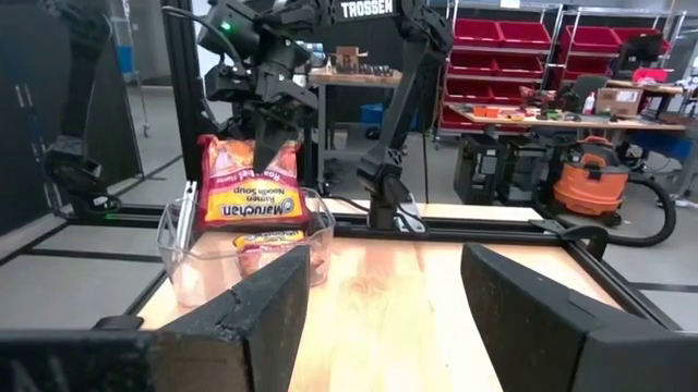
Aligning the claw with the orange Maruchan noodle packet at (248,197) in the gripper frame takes 15.5 cm to the left and 11.7 cm down.
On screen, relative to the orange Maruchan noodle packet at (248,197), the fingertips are lower.
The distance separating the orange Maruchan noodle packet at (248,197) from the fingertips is 41.3 cm.
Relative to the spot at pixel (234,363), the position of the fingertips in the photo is higher.
